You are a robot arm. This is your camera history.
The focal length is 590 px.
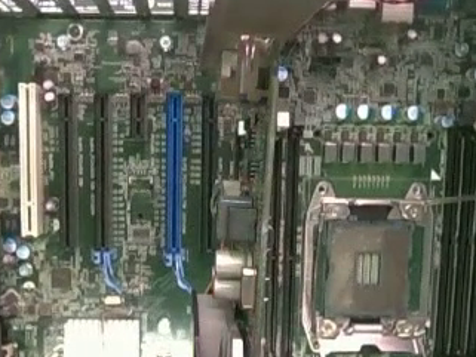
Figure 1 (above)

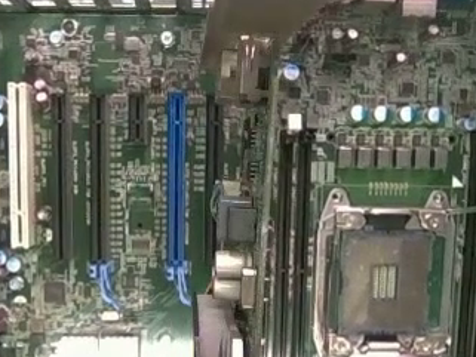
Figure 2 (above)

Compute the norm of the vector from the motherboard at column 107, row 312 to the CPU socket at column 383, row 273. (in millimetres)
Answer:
154
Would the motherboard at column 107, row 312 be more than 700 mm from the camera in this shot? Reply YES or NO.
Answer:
NO
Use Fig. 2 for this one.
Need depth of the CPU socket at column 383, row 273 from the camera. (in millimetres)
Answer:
327
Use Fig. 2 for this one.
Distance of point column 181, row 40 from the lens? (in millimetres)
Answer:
313
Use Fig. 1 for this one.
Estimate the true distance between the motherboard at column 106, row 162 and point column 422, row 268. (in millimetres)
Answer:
197
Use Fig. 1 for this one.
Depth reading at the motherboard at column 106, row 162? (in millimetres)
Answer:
330
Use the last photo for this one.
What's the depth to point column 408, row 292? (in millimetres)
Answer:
327
